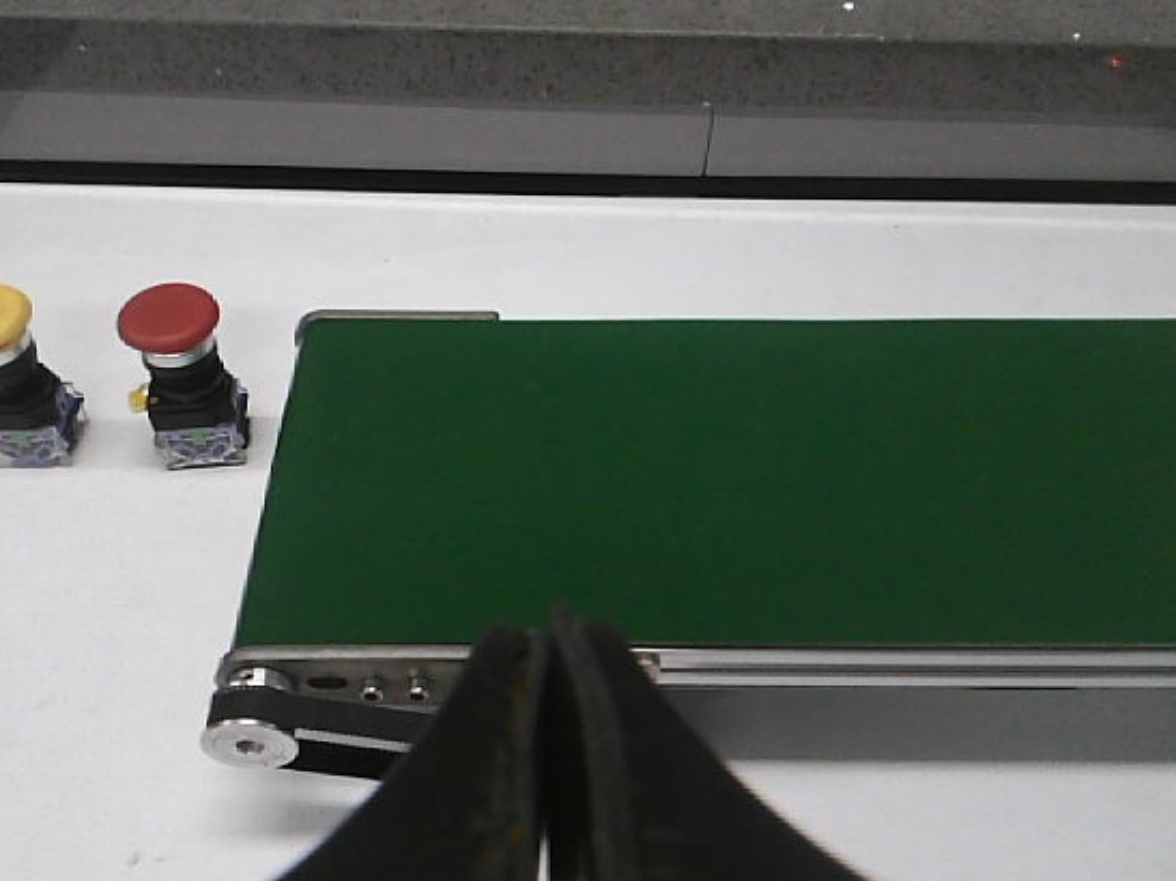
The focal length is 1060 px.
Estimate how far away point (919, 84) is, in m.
0.543
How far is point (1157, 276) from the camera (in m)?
0.554
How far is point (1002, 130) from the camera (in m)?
0.563
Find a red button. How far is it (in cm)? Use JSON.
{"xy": [175, 316], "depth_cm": 41.2}
